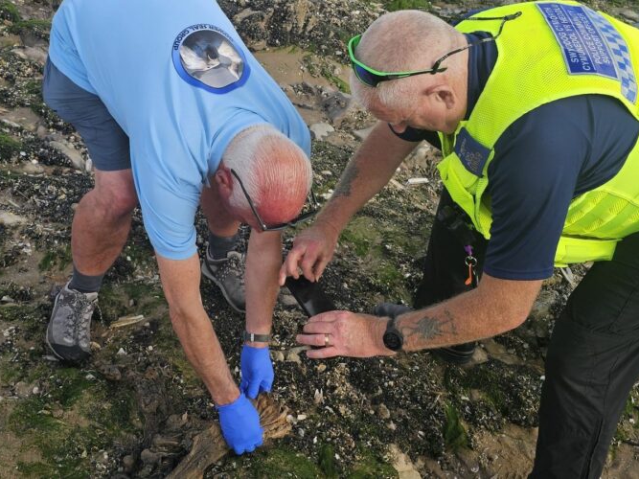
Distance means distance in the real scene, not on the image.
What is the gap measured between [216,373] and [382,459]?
972 millimetres

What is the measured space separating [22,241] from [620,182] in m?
3.18

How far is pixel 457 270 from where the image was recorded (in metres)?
3.26

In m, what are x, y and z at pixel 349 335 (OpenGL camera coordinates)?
(0.12, -0.38, -2.46)

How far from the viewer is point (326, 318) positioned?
8.13 ft

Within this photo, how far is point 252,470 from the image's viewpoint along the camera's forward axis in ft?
8.64

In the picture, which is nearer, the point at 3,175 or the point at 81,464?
the point at 81,464

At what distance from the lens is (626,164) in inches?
85.0

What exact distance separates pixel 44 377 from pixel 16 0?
5446 mm

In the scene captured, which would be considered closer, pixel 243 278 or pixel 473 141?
pixel 473 141

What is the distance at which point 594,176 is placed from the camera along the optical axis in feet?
7.01

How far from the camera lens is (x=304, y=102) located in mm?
5936

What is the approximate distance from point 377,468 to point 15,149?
3379 mm

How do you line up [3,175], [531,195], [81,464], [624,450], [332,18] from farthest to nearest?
[332,18] > [3,175] > [624,450] > [81,464] > [531,195]

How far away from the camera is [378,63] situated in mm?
2058

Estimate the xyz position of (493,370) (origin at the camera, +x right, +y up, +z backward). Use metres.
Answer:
(1.00, -0.75, -3.53)

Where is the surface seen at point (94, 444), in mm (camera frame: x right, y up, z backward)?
(-986, -896, -2685)

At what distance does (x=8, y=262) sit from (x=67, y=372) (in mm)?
930

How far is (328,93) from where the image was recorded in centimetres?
608

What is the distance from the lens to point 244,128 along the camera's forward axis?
7.03 feet

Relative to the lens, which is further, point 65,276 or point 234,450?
point 65,276

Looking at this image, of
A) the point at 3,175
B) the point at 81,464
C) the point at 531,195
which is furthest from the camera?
the point at 3,175

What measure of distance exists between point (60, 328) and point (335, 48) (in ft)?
15.0
